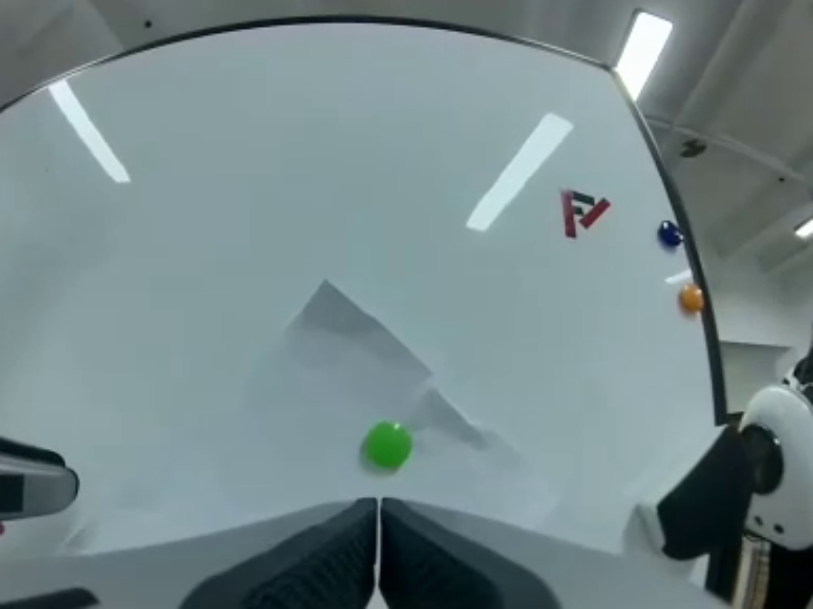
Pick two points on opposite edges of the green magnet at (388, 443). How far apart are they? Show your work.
True span: about 3.3 cm
Opposite edges: (376, 468), (398, 423)
Span in the image = sqrt((398 - 376)^2 + (468 - 423)^2) = 50 px
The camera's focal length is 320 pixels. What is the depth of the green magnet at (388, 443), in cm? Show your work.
Distance = focal length * true span / span in the image = 320 * 3.3 / 50 = 21.1 cm
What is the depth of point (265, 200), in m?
0.252
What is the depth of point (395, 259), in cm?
23.8
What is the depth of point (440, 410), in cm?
20.9
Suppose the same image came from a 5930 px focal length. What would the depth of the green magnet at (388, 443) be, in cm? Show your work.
Distance = focal length * true span / span in the image = 5930 * 3.3 / 50 = 391.4 cm
